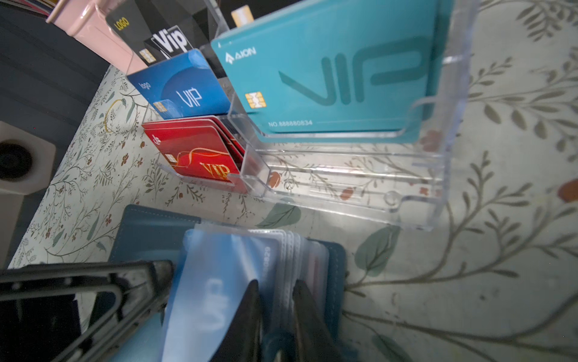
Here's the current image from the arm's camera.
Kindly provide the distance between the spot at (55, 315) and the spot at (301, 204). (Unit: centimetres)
13.9 centimetres
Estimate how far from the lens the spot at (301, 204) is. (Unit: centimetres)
13.2 centimetres
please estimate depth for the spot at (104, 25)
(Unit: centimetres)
22.1 centimetres
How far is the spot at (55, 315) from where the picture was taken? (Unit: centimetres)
10.1 centimetres
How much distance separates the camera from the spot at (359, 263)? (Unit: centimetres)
10.6 centimetres
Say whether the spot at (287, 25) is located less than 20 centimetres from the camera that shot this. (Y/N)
Y
